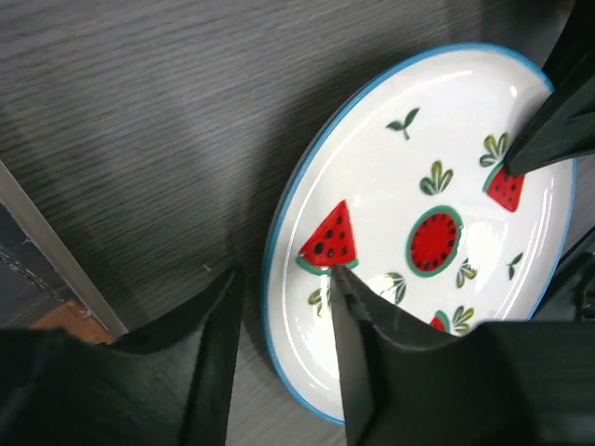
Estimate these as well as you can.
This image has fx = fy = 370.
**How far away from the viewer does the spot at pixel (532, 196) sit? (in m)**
0.227m

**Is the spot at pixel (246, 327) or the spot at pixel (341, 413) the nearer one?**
The spot at pixel (341, 413)

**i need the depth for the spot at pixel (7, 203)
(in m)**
0.092m

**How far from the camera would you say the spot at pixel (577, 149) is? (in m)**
0.197m

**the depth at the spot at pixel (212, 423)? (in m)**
0.076m

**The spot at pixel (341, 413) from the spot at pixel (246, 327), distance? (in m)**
0.072m

